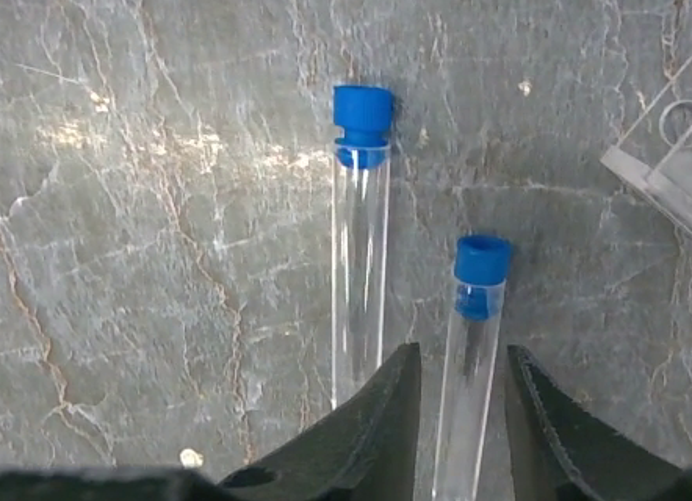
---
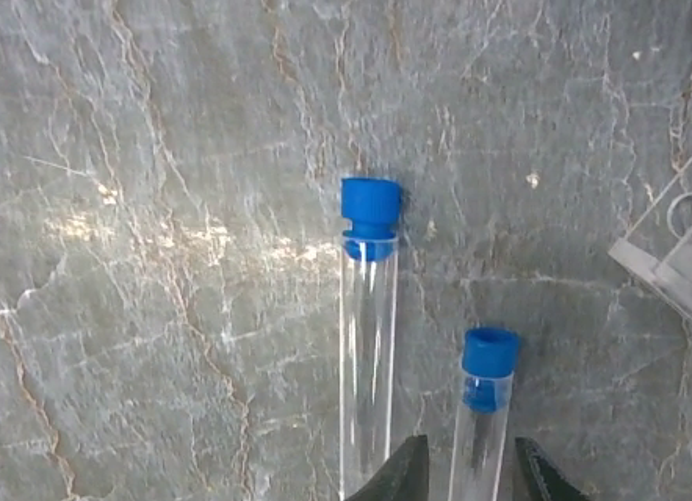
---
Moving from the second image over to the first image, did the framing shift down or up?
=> down
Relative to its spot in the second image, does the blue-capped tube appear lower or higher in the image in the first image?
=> higher
